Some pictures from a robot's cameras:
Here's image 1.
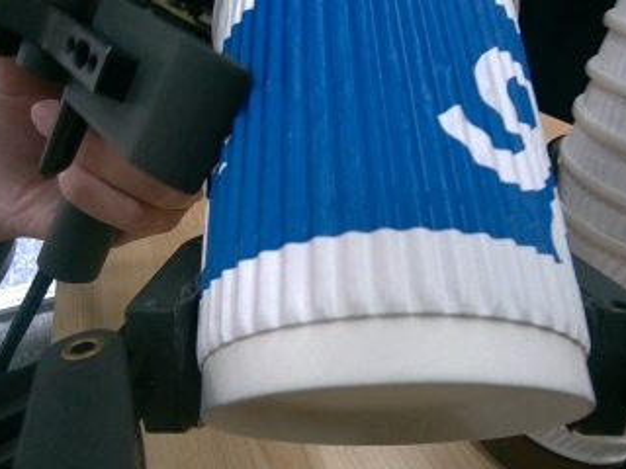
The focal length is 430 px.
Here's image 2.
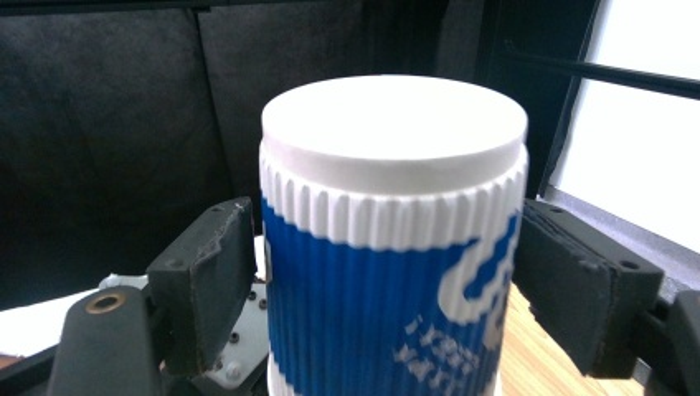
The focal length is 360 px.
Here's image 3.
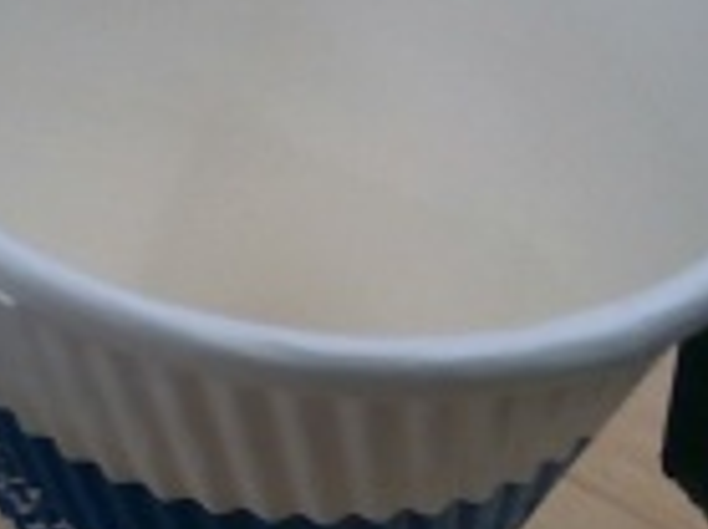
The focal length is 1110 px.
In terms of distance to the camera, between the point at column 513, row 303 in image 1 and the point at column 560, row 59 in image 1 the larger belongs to the point at column 560, row 59 in image 1.
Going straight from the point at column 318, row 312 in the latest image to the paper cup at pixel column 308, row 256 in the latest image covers 0.3 in.
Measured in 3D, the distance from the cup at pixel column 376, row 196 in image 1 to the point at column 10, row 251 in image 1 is 15.6 in.
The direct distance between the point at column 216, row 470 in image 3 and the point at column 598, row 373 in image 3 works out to 1.1 in.
